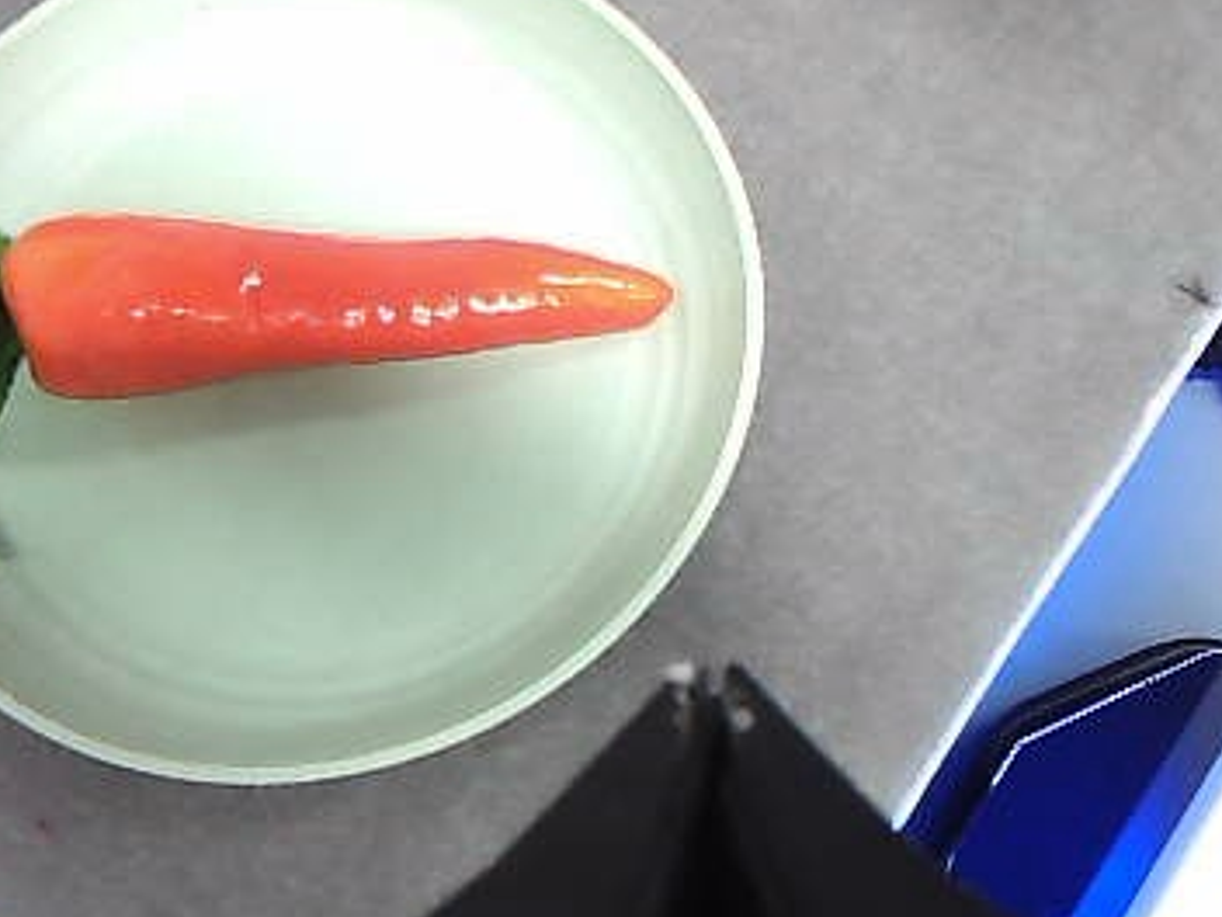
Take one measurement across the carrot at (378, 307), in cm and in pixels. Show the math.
Physical size ≈ 13.5 cm
Edge pixels: (8, 307), (664, 307)
Size in the image = 664 − 8 = 656 px
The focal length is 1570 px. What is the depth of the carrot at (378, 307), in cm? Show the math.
Distance from the camera = focal length × physical size / size in the image = 1570 × 13.5 / 656 = 32.3 cm
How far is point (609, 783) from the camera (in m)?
0.107
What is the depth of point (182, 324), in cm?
32.4
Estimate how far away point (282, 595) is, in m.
0.340
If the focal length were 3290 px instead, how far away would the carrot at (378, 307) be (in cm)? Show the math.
Distance from the camera = focal length × physical size / size in the image = 3290 × 13.5 / 656 = 67.7 cm
